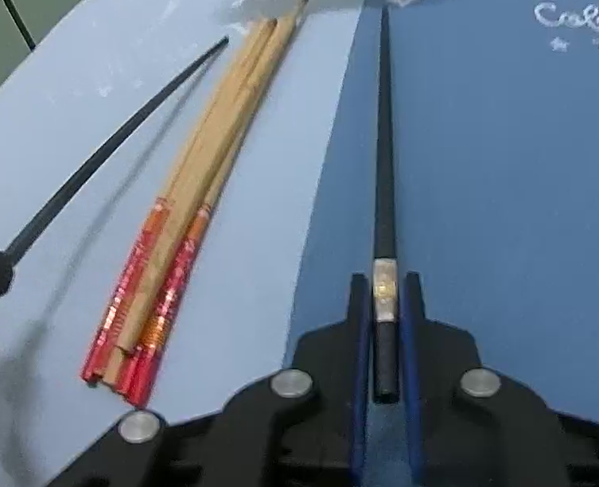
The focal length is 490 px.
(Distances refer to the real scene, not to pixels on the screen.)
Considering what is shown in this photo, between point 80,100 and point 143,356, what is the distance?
0.222m

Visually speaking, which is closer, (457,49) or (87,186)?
(457,49)

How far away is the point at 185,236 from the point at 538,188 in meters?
0.141

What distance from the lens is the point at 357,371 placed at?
0.296 ft

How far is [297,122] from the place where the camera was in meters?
0.226

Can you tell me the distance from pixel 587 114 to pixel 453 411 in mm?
162

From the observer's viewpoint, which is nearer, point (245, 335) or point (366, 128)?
point (245, 335)

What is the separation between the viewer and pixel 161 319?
0.179 meters

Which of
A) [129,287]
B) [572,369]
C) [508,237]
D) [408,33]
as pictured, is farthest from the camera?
[408,33]

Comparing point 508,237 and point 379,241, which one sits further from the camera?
point 508,237

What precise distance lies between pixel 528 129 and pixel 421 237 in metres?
0.069

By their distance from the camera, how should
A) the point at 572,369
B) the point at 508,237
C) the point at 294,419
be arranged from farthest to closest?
the point at 508,237
the point at 572,369
the point at 294,419

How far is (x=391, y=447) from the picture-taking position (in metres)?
0.130

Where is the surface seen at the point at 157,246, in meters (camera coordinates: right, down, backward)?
(-0.060, 0.002, -0.198)

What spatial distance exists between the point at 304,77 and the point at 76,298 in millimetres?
159

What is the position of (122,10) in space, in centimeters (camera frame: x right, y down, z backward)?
(-17.6, -21.0, -40.3)

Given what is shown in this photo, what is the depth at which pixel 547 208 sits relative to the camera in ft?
0.520

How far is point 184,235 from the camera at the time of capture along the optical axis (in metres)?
0.199

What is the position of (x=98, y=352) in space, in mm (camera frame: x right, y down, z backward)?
(-79, 44, -176)

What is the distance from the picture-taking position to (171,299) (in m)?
0.183

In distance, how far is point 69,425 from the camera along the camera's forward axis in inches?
6.53

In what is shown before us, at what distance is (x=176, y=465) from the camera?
0.074 meters

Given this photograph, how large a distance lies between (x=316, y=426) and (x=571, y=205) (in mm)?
130
